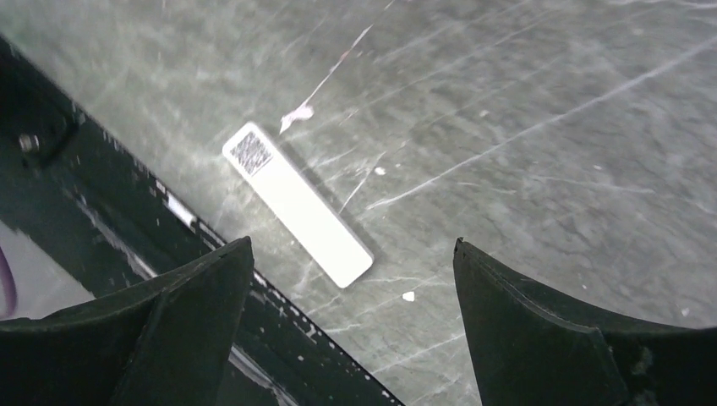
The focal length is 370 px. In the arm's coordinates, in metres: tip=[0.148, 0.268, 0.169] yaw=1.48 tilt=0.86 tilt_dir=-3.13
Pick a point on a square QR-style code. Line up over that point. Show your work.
Square QR-style code: pixel (249, 151)
Where the gripper would land: (381, 221)
Offset right in the image ~ -0.101 m
Offset up in the image ~ 0.056 m
Image right, in the arm's axes = (cos(yaw), sin(yaw)) = (cos(1.48), sin(1.48)) = (0.091, 0.996)
Image up, in the arm's axes = (-sin(yaw), cos(yaw)) = (-0.996, 0.091)
Move = offset right * image right + offset up * image up = -0.101 * (0.091, 0.996) + 0.056 * (-0.996, 0.091) = (-0.065, -0.096) m
Target = tip + move = (0.148, 0.268) + (-0.065, -0.096) = (0.083, 0.172) m
Distance to move = sqrt((-0.065)**2 + (-0.096)**2) = 0.116 m
Lined up to begin with (within 0.02 m)? 0.116 >= 0.02, so no
